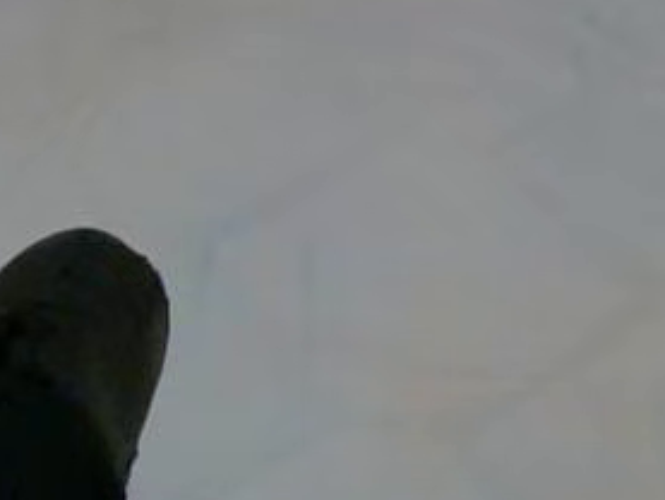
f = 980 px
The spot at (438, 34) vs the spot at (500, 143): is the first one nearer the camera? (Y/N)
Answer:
N
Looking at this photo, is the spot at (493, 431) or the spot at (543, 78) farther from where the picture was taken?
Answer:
the spot at (543, 78)
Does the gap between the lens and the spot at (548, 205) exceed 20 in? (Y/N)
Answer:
N
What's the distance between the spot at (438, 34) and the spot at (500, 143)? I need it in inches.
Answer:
3.3 in
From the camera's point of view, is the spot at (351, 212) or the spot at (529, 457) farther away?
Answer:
the spot at (351, 212)
